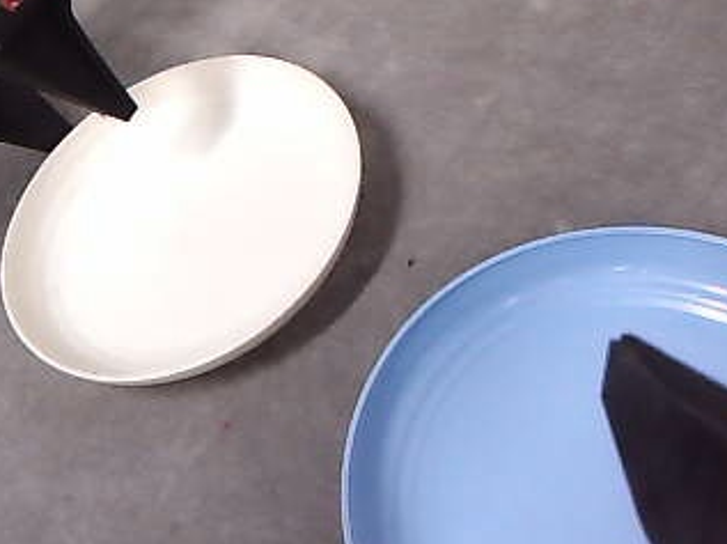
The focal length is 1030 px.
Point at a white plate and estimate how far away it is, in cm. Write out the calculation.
Pixel: (173, 230)
Endpoints: (46, 358), (321, 82)
Apparent size = √((321 - 46)² + (358 - 82)²) = 390 px
Real size ≈ 19.4 cm
Distance from the camera = focal length · real size / apparent size = 1030 · 19.4 / 390 = 51.2 cm
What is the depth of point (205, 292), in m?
0.495
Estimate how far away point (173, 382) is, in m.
0.480
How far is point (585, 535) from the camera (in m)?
0.363
